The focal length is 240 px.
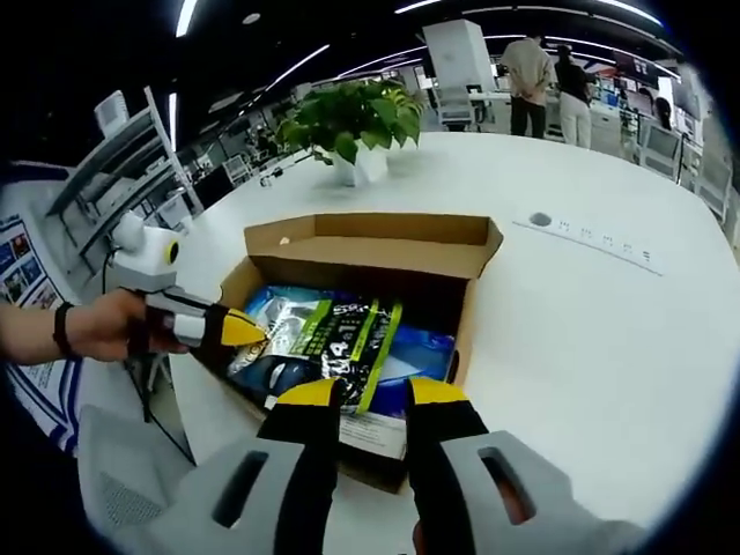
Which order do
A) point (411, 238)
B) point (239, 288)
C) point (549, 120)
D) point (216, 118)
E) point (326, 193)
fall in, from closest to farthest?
1. point (239, 288)
2. point (411, 238)
3. point (326, 193)
4. point (549, 120)
5. point (216, 118)

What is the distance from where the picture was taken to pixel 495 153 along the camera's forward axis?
0.583m

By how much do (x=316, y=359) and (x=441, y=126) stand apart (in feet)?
11.468

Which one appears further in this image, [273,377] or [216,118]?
[216,118]

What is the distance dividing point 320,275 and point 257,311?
0.114 m

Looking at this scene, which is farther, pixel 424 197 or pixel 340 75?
pixel 340 75

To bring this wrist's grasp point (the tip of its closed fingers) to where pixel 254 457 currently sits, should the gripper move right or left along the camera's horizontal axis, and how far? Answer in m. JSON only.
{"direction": "left", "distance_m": 0.043}

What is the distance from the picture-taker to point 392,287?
0.710ft

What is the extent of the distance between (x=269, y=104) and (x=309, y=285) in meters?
6.297

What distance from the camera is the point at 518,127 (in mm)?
1708

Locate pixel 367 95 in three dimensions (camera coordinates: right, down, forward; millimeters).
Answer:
(-9, -404, 444)

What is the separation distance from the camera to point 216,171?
85.91 inches

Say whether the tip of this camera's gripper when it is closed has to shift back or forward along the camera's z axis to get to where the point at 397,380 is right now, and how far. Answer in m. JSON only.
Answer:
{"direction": "forward", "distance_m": 0.031}

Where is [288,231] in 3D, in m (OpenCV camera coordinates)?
(-0.135, -0.069, 0.378)

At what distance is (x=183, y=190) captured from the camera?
1.628 metres

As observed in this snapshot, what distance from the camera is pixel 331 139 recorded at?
0.496m

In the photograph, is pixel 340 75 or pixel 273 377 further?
pixel 340 75

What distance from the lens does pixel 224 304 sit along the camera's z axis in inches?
10.98

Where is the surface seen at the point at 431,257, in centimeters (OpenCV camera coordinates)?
(6.1, -1.7, 24.2)

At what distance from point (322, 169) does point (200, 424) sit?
0.924 metres

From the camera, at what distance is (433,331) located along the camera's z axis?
187 mm

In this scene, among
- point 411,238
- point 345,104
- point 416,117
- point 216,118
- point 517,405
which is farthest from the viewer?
point 216,118

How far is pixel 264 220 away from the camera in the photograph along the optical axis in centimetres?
66.4

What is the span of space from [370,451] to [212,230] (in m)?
0.996

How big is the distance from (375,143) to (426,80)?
5.078 m

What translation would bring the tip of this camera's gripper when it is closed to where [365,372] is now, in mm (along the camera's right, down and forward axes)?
(-15, 15, 38)

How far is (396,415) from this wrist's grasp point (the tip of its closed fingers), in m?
0.037
